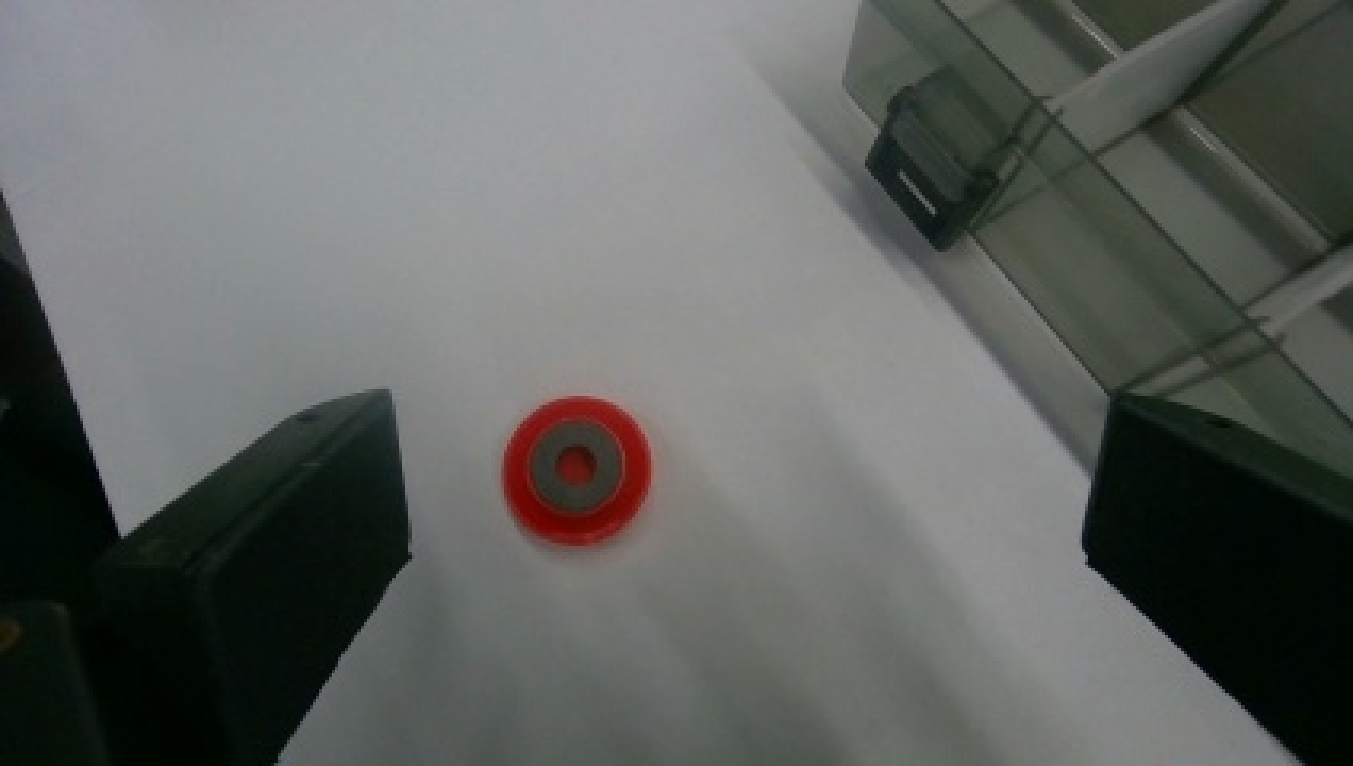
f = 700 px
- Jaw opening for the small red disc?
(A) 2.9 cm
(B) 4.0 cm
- (A) 2.9 cm
